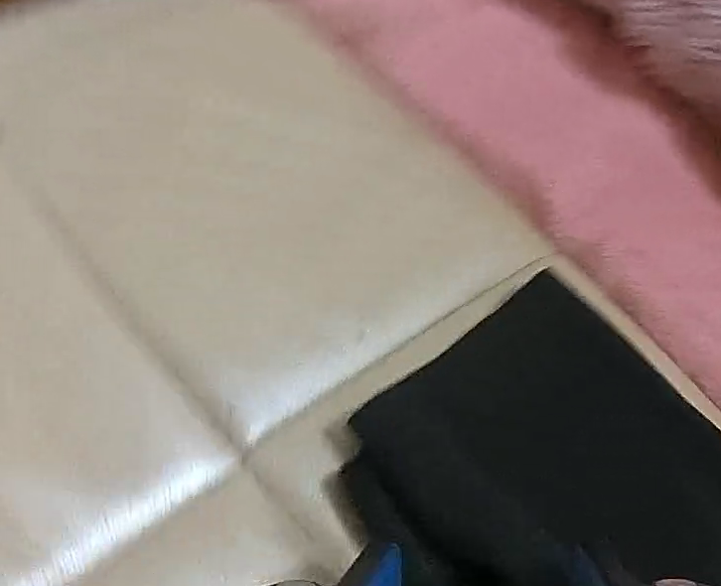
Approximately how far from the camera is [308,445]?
0.23m

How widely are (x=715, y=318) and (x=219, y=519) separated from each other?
0.759 feet

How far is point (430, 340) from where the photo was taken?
0.871ft

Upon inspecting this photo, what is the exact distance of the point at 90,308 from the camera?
0.752 feet

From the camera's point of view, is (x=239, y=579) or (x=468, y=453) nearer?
(x=239, y=579)

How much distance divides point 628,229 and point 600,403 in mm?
104

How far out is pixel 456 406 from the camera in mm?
241

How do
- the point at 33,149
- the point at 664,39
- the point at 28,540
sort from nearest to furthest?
the point at 28,540 < the point at 33,149 < the point at 664,39

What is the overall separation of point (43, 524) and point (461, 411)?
0.447 feet

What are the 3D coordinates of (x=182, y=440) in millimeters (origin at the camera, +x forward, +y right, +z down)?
(213, -54, 42)

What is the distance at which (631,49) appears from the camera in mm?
332

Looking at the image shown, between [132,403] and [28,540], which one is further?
[132,403]

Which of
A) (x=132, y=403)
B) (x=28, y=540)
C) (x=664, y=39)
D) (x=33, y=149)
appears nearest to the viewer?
(x=28, y=540)

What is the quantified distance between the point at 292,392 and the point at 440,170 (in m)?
0.14

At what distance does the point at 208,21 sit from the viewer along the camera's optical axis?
341 millimetres

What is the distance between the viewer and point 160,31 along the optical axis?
324 millimetres

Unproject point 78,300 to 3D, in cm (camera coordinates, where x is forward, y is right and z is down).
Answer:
(23.0, -9.2, 0.1)

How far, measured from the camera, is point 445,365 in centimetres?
25.4

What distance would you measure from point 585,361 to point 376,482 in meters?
0.10

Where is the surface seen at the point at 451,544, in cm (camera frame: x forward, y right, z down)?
(20.4, 2.5, 7.2)

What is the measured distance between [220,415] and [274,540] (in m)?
0.04

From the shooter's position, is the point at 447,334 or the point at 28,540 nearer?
the point at 28,540

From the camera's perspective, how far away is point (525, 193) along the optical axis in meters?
0.33
